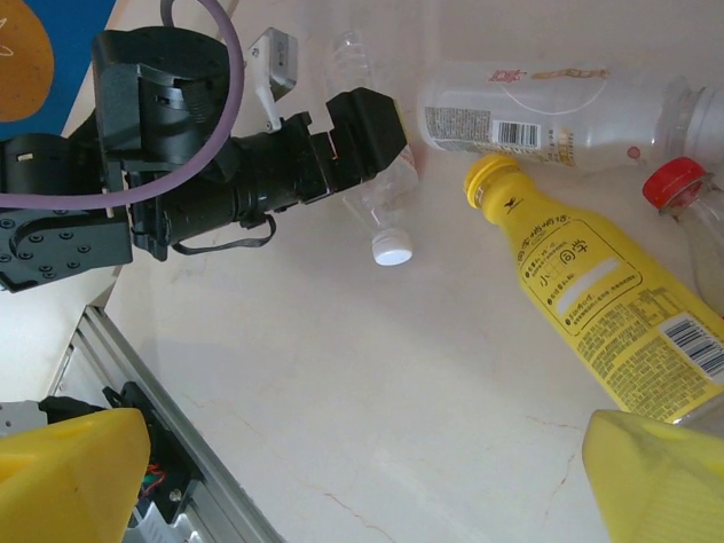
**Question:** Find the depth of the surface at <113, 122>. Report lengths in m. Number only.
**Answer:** 0.227

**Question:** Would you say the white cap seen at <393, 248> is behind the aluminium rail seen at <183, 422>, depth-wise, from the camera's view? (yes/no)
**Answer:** no

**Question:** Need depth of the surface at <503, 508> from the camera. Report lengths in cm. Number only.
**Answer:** 30.4

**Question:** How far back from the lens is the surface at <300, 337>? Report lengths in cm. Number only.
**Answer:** 44.8

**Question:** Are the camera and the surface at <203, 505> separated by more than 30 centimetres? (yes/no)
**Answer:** yes

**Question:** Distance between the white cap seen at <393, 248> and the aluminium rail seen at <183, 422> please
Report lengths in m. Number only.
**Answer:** 0.354

